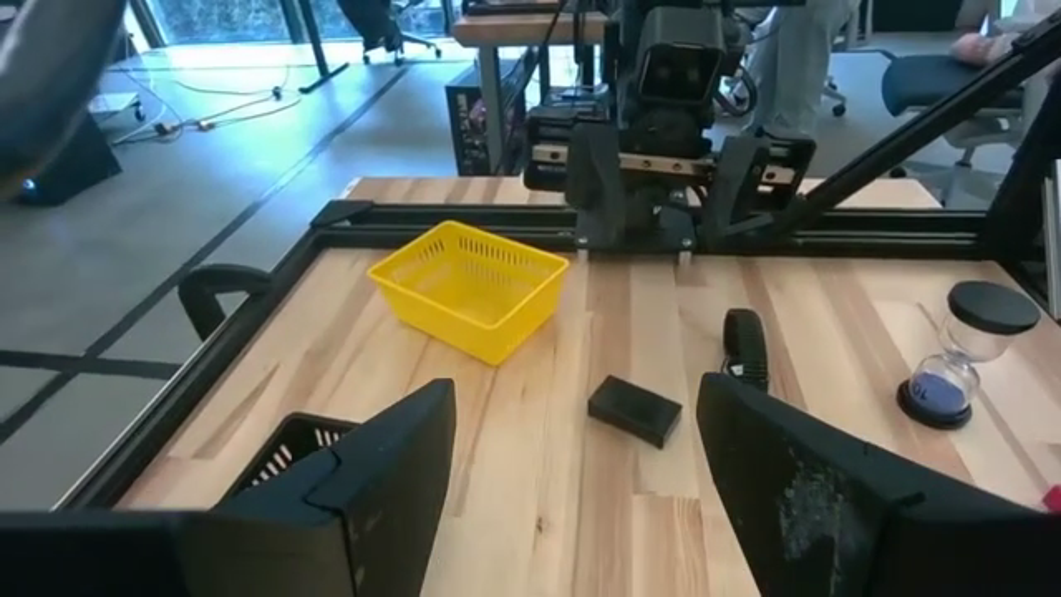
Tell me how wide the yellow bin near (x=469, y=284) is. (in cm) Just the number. 16
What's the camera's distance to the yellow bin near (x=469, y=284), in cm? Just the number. 56
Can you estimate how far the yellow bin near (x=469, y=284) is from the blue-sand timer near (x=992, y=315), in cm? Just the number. 42
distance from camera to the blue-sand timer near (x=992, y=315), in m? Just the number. 0.33
